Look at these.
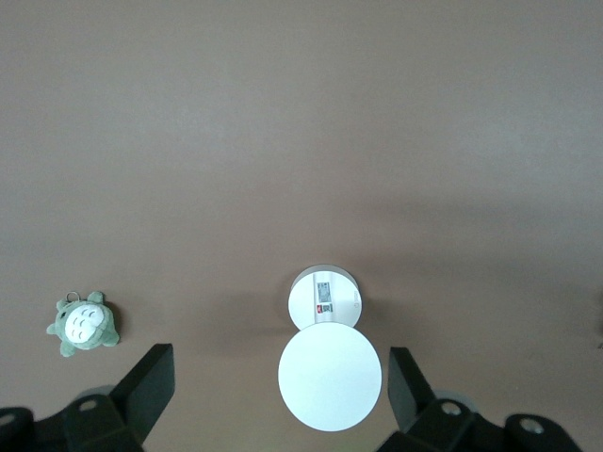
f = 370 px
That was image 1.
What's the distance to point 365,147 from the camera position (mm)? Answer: 569
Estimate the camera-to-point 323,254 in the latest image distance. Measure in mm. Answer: 604
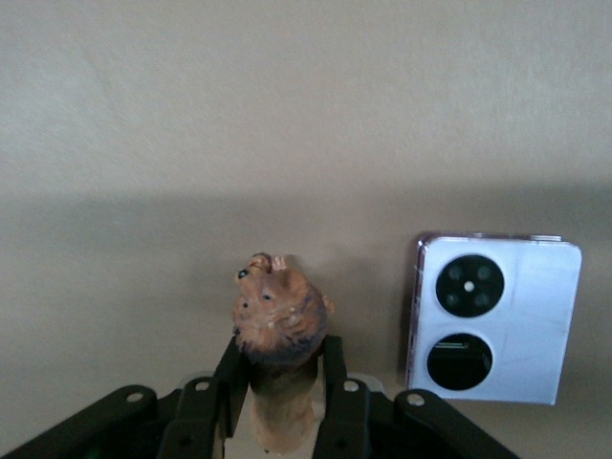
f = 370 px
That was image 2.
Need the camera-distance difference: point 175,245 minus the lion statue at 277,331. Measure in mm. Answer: 74
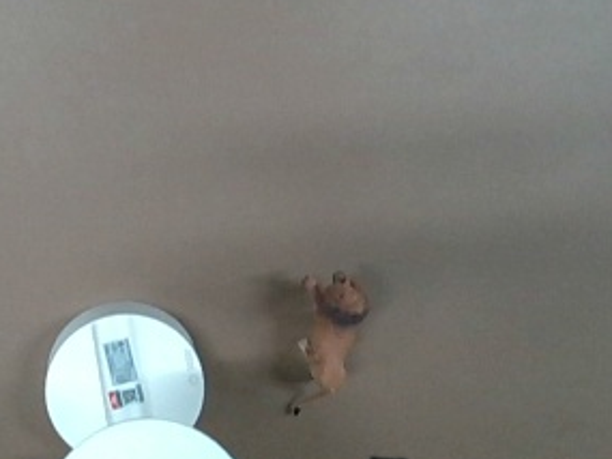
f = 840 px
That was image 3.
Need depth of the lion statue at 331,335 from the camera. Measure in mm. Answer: 615
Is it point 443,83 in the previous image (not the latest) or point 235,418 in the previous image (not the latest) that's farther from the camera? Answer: point 443,83 in the previous image (not the latest)
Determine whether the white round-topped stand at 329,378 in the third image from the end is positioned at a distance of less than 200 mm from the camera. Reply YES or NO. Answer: NO
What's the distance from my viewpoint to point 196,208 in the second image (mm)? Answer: 189
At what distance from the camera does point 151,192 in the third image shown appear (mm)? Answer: 617
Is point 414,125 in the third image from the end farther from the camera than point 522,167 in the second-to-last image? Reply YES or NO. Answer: YES
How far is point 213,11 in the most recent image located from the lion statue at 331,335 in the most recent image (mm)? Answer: 252
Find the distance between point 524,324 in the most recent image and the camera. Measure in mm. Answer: 717
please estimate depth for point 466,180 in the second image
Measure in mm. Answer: 178
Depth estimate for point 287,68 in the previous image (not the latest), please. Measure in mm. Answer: 173
